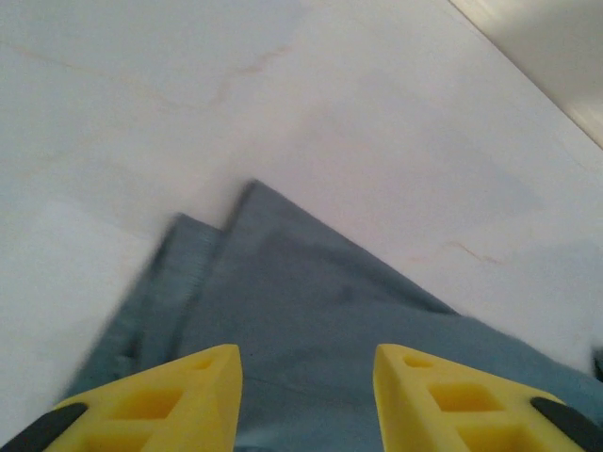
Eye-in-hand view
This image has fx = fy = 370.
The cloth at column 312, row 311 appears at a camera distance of 234mm.
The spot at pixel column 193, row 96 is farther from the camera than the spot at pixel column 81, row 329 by 61mm.
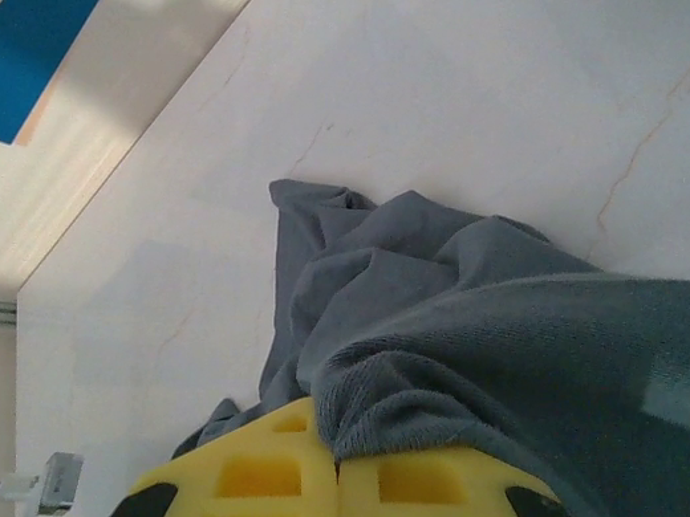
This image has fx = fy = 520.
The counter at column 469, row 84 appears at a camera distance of 353mm.
